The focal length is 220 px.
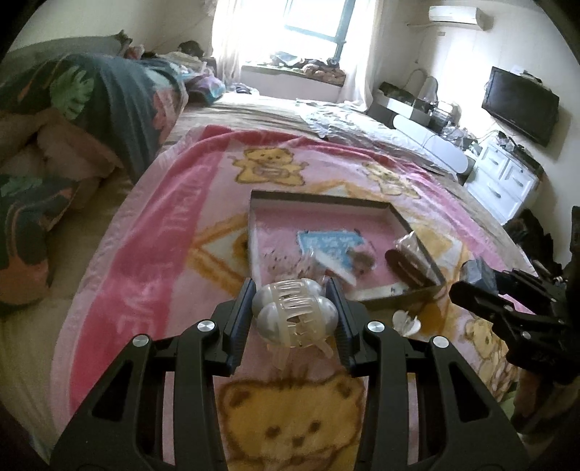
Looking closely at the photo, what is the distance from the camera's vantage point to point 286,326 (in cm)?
8.0

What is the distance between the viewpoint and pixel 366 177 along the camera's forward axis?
0.616 m

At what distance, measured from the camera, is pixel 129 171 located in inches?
13.45

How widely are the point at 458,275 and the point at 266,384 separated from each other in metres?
0.428

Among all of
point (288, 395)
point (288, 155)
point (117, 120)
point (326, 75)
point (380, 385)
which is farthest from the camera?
point (326, 75)

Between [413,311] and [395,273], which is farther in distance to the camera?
[395,273]

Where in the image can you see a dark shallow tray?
(413, 230)

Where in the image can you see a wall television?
[520, 105]

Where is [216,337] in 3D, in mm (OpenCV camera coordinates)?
(-27, 40, 74)

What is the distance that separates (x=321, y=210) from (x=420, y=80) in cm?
316.5

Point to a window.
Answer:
[315,21]

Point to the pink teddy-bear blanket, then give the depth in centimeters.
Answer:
(152,261), 27.5 centimeters

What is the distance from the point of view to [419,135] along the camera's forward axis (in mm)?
1807

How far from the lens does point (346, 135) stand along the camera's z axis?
852 mm

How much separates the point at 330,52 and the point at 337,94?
0.795m

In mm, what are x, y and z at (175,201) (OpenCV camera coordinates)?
(-213, -54, 376)

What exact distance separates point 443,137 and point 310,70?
5.788 ft

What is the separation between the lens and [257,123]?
0.864m

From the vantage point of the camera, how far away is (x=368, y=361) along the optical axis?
0.063m

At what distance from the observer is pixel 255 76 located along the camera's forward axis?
87.40 inches

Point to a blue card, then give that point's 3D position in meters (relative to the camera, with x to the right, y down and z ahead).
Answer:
(332, 244), at (0.070, 0.022, 0.363)

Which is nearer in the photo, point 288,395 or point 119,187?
point 288,395
